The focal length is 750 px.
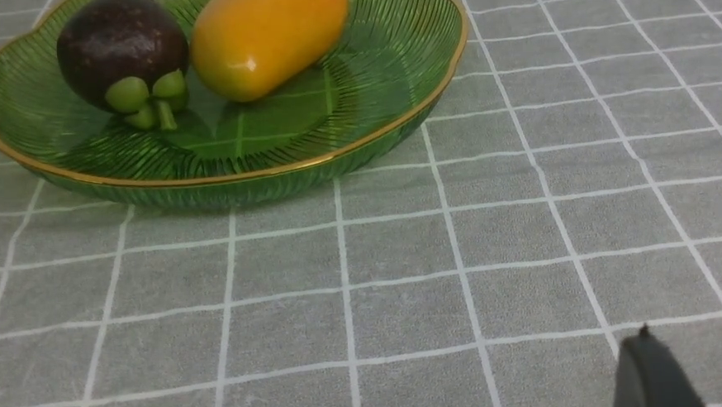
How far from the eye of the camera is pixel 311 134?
395 millimetres

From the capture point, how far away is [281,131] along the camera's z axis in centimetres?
40.0

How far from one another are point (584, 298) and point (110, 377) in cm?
18.2

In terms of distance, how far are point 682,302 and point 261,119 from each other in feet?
0.77

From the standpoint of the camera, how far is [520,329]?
0.921 feet

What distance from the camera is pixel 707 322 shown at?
0.901 feet

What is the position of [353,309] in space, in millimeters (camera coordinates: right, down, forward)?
(-3, 42, 297)

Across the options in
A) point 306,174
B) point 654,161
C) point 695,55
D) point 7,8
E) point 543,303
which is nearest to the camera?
point 543,303

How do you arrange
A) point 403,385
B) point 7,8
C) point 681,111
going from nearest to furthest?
point 403,385 → point 681,111 → point 7,8

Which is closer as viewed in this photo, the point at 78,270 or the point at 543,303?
the point at 543,303

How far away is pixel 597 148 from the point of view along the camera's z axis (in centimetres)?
36.3

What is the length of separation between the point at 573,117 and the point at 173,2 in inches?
10.02

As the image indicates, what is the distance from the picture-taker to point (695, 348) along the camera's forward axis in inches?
10.50

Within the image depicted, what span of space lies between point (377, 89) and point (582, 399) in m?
0.22

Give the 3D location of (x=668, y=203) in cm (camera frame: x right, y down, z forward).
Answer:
(13.7, 0.0, 32.7)

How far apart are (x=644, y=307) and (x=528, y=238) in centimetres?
5.7

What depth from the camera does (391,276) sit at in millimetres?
310

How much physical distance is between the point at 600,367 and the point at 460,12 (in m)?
0.21

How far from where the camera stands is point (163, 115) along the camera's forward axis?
39.5cm

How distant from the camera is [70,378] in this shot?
0.934ft

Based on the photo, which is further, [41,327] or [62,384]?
[41,327]

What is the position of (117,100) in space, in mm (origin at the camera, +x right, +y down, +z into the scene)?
(-121, -51, 384)

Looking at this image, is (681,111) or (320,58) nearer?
(681,111)
